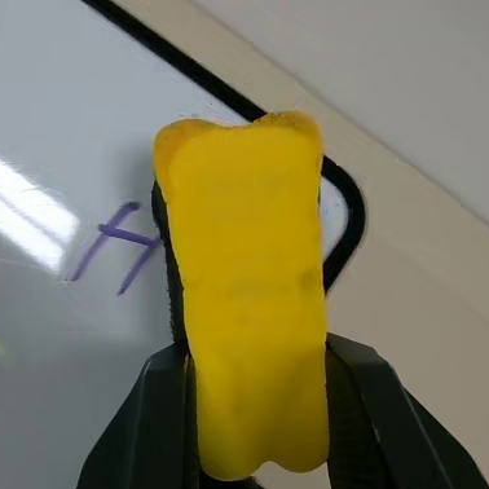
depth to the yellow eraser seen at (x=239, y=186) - 9.4 centimeters
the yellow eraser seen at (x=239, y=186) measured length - 6.5 centimeters
